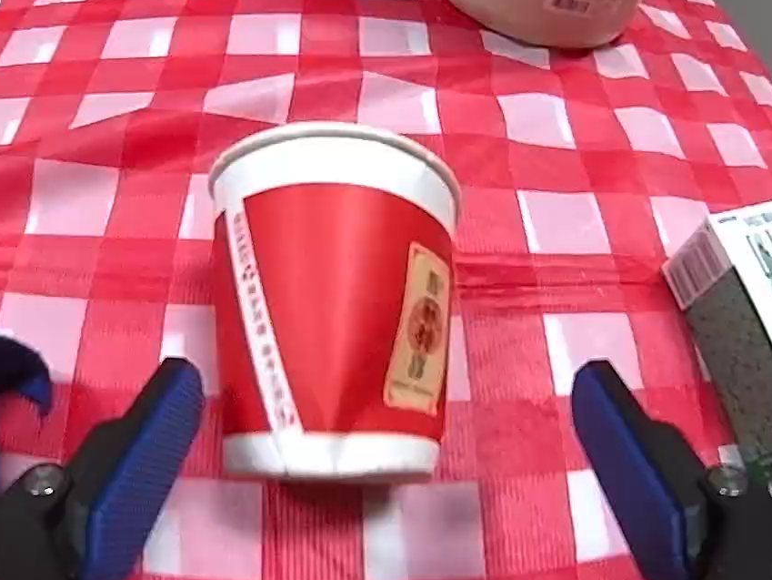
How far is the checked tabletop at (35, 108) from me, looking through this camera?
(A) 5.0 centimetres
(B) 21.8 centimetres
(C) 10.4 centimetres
B
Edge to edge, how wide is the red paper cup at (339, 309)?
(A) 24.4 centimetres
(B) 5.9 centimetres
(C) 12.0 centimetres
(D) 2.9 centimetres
B
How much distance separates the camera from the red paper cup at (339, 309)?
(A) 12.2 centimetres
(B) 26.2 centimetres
A
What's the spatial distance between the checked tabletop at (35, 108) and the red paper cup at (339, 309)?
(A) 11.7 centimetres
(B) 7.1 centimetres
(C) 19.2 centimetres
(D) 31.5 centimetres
C
